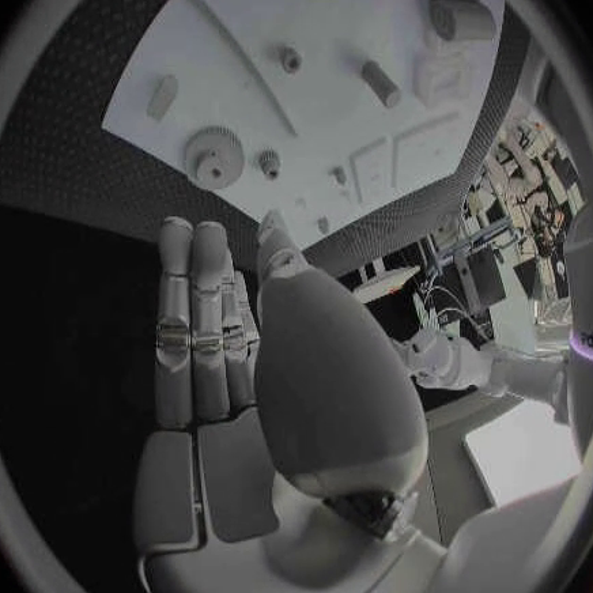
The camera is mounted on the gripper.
What's the depth of the point at (253, 188) in this frame?
21.1 centimeters
Let me check the distance from the smaller gear located at (268, 162) to the point at (316, 229).
18.6 centimeters
Looking from the camera, how much further away is the smaller gear located at (268, 162) than the point at (276, 106)?
5.1 centimeters
Next: depth of the point at (309, 206) minus depth of the point at (352, 117).
12.7 centimeters
Could you tell me how far apart the point at (312, 246) and the point at (253, 188) really are?
23.7 centimeters
